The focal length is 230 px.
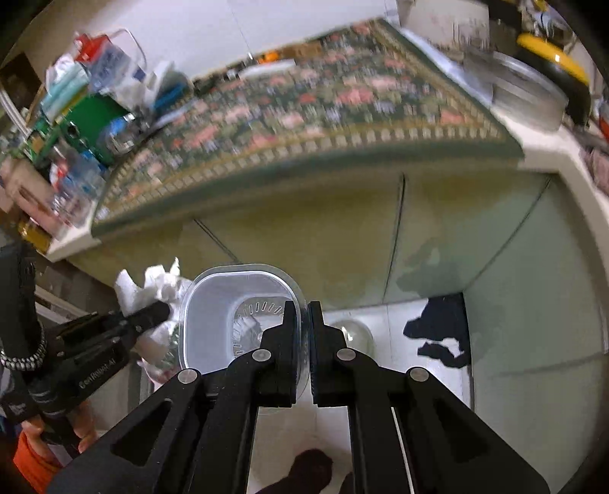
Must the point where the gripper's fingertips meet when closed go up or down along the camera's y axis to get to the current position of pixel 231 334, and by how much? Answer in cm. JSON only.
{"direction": "down", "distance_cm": 2.1}

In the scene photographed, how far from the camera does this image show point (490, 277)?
491mm

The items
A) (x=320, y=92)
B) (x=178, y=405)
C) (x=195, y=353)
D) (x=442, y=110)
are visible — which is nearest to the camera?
(x=178, y=405)

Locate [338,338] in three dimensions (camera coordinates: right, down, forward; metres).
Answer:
(0.016, 0.036, 0.090)

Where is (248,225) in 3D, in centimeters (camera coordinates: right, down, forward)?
(-7.8, -4.0, 34.9)

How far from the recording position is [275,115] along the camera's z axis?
298 mm

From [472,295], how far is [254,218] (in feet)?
2.42

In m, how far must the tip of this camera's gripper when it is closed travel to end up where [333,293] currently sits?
0.55

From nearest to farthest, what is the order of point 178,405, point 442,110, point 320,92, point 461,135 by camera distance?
point 178,405 → point 461,135 → point 442,110 → point 320,92

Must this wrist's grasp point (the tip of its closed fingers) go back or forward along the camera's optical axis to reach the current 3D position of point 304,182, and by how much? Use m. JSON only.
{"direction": "forward", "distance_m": 0.133}

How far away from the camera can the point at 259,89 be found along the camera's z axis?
0.38 meters

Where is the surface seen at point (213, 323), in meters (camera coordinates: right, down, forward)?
(-0.056, 0.047, 0.139)

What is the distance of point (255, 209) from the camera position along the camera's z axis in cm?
31.4

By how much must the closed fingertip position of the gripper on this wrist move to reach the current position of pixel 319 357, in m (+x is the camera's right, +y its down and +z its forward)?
(0.006, 0.003, -0.050)

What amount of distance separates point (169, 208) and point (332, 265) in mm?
334

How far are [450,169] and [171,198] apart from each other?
36.5 cm

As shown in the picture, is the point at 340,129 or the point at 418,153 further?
the point at 340,129

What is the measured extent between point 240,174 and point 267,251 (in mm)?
197

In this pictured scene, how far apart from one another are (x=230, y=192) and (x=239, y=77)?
42.7 cm

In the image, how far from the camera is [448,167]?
22.3cm

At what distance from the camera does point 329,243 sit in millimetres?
400

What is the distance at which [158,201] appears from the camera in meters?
0.28

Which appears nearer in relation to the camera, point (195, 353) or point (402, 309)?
point (195, 353)

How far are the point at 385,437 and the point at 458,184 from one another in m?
0.32

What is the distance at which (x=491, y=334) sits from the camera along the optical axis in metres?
0.47

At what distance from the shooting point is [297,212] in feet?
1.06

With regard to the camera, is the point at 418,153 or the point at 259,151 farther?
the point at 259,151
